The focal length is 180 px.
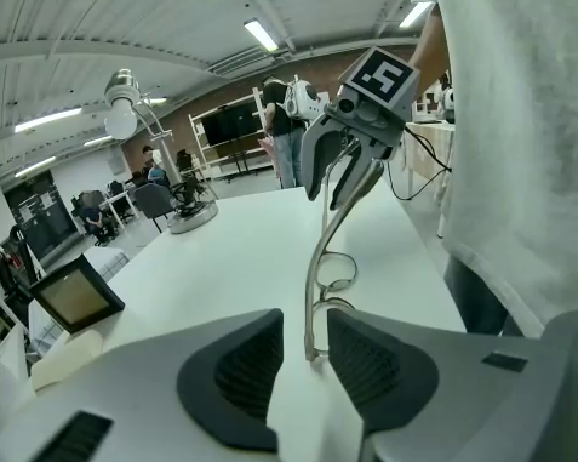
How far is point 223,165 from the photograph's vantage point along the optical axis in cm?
453.2

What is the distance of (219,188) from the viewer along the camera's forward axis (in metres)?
3.99

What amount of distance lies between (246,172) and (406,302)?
4.69 meters

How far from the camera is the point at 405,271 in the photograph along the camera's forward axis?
188 mm

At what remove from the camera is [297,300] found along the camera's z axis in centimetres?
20.0

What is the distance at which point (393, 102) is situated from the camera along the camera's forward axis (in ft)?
0.49

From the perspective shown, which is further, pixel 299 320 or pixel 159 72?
pixel 159 72

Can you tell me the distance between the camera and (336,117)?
7.68 inches

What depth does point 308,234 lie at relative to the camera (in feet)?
1.00

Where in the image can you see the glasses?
[330, 274]

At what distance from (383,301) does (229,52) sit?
182.90 inches

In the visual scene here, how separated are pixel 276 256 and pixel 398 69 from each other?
29.1 centimetres

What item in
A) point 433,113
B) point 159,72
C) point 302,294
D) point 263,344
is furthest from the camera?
point 433,113

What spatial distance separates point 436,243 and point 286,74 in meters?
4.57

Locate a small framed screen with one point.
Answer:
(75, 295)

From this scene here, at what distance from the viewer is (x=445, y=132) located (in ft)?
2.76

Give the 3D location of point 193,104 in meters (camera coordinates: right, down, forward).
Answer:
(-2.604, -3.283, 3.932)

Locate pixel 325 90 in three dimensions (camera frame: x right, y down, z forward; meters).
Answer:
(0.818, -3.283, 3.512)

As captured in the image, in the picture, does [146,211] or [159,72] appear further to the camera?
[159,72]
